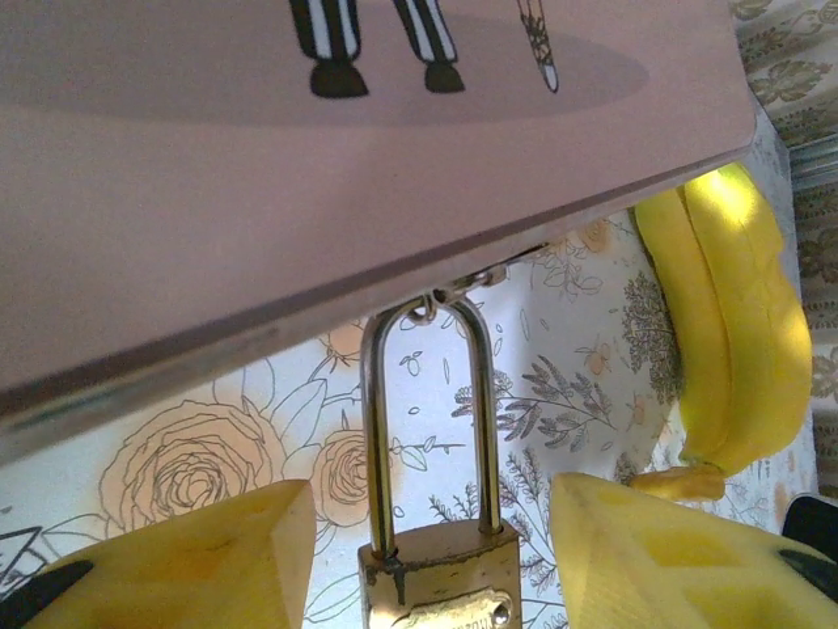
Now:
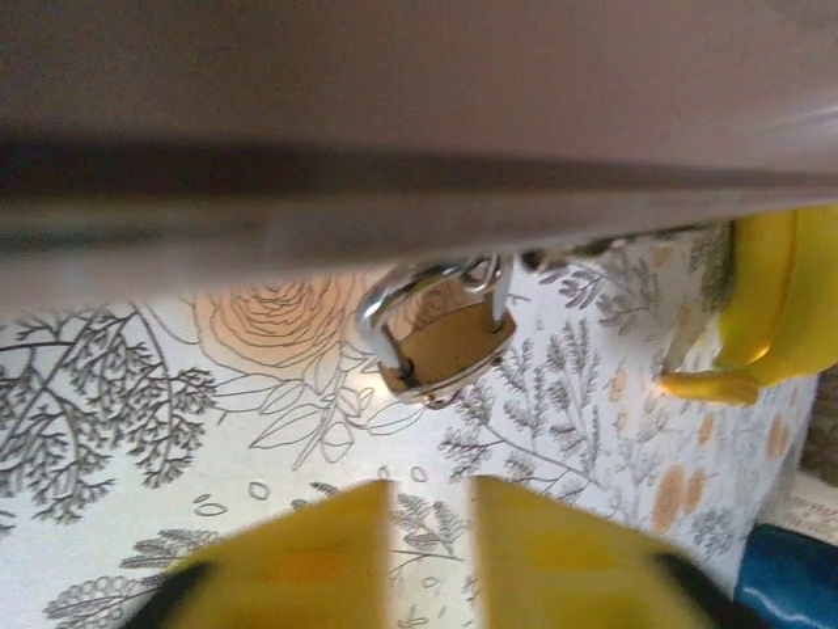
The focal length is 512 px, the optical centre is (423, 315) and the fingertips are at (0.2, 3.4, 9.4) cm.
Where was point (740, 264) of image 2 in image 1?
[684, 350]
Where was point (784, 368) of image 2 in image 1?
[746, 452]
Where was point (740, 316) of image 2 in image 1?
[696, 402]
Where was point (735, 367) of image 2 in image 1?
[699, 459]
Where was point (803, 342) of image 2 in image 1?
[758, 417]
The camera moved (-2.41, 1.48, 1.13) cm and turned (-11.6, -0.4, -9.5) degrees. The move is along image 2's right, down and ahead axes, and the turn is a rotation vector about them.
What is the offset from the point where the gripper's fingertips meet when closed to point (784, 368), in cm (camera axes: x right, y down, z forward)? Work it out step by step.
Same point in image 1: (746, 452)
Lens distortion: small
Corrected for the turn = (746, 452) rotated by (11.6, 0.4, 9.5) degrees = (720, 395)
Disparity in x = 720 - 784 = -64 px
Pixels from centre = 720 - 423 = 297 px
Depth = (focal length * move right - pixels from centre * move ahead) / disparity = (512 * (-2.41) - 297 * 1.13) / (-64) = (-1233.92 - 335.61) / (-64) = -1569.53 / (-64) = 24.5 cm
Right of the camera ≈ 17.5 cm
Down from the camera ≈ 2.6 cm
From the fingertips = (right, down, depth) - fingertips = (17.5, 2.6, 24.5) - (0.2, 3.4, 9.4) = (17.3, -0.8, 15.1) cm
If I closed now, would that point be between the fingertips? no
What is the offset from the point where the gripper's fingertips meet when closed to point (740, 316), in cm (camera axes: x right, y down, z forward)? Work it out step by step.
Same point in image 1: (696, 402)
Lens distortion: small
Corrected for the turn = (696, 402) rotated by (11.6, 0.4, 9.5) degrees = (685, 341)
Disparity in x = 685 - 740 = -55 px
Pixels from centre = 685 - 423 = 262 px
Depth = (focal length * move right - pixels from centre * move ahead) / disparity = (512 * (-2.41) - 262 * 1.13) / (-55) = (-1233.92 - 296.06) / (-55) = -1529.98 / (-55) = 27.8 cm
Right of the camera ≈ 17.4 cm
Down from the camera ≈ 0.1 cm
From the fingertips = (right, down, depth) - fingertips = (17.4, 0.1, 27.8) - (0.2, 3.4, 9.4) = (17.2, -3.3, 18.4) cm
If I closed now, would that point be between the fingertips? no
